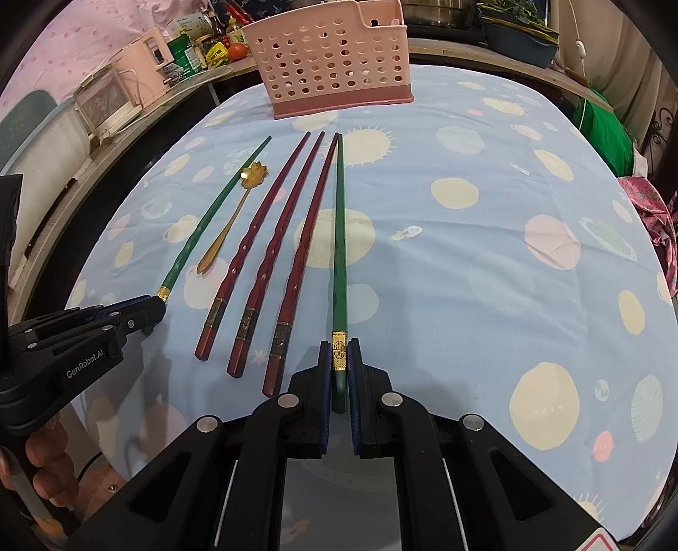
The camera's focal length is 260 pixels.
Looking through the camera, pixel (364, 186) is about 187 mm away.
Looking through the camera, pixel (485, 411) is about 99 mm away.
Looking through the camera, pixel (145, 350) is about 149 mm away.
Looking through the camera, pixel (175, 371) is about 137 mm away.
